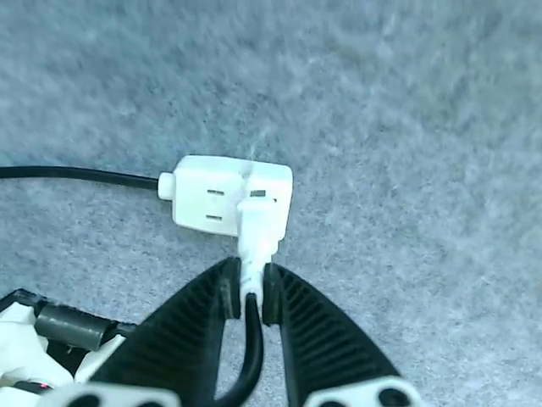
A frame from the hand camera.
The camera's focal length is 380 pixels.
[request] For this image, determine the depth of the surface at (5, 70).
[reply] about 15 cm
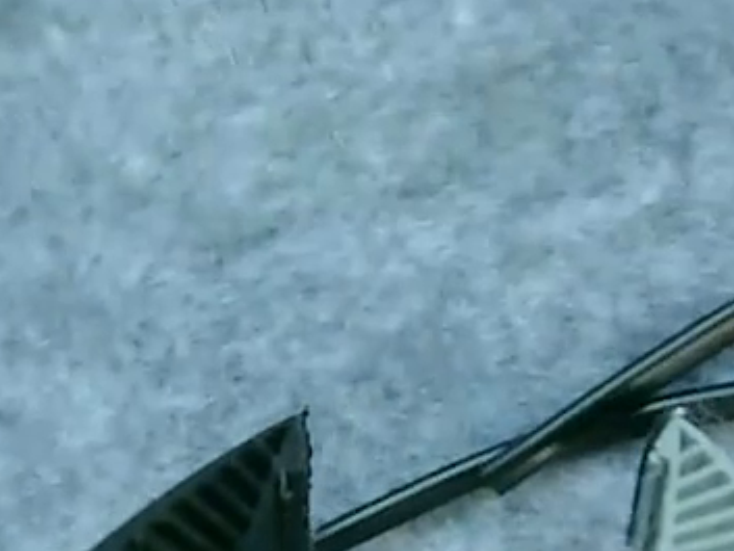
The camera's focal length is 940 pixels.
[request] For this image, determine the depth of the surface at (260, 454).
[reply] about 12 cm
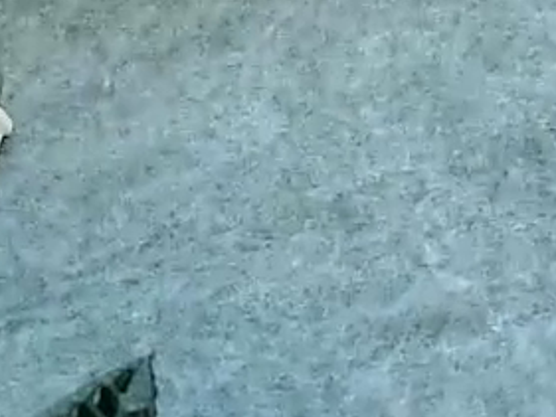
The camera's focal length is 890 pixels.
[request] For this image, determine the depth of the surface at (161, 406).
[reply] about 22 cm
